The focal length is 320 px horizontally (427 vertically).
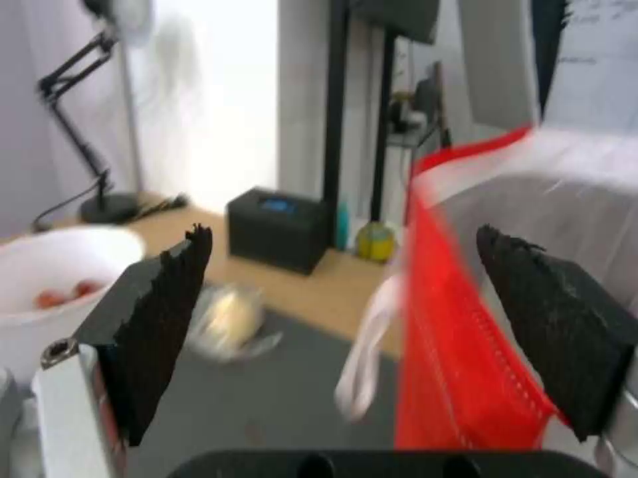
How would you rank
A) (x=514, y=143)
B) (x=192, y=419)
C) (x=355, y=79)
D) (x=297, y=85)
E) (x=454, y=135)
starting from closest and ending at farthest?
(x=514, y=143) → (x=192, y=419) → (x=297, y=85) → (x=355, y=79) → (x=454, y=135)

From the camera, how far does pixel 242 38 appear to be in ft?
2.554

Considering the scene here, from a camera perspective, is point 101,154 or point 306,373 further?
point 101,154

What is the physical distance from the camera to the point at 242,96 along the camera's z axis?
32.20 inches

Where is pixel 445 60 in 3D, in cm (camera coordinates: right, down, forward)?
(99.6, -107.5, 254.7)

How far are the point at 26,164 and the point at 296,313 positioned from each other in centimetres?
109.7

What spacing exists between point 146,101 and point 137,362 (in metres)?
1.052

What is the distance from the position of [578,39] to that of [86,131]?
274.4 cm

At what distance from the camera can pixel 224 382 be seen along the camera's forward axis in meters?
0.472

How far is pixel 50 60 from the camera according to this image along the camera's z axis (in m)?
1.013

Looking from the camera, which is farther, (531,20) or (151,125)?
(531,20)

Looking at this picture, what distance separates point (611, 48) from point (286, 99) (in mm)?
2350

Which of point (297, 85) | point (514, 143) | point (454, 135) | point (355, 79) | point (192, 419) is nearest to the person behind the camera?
point (514, 143)

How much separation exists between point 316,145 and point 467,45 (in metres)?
1.052

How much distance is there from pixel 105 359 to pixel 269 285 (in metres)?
0.601

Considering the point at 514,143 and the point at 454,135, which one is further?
the point at 454,135

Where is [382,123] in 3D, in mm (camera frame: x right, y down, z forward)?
(260, -368, 1350)

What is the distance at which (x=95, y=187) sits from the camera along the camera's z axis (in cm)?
109.0

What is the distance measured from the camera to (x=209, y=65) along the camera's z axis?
2.741 feet

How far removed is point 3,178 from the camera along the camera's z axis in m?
1.023

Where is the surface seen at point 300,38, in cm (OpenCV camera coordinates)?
(-5.2, -39.7, 83.7)

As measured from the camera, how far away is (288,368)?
1.630 feet

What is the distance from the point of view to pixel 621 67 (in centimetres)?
201.1
